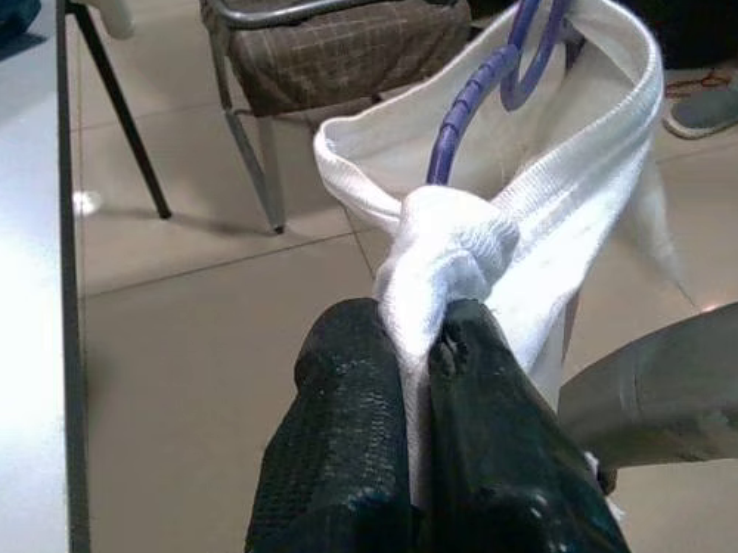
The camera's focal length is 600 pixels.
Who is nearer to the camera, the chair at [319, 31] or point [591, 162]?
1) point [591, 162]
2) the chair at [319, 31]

1

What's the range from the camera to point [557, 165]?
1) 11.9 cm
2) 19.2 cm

1

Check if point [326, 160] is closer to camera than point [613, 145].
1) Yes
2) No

2

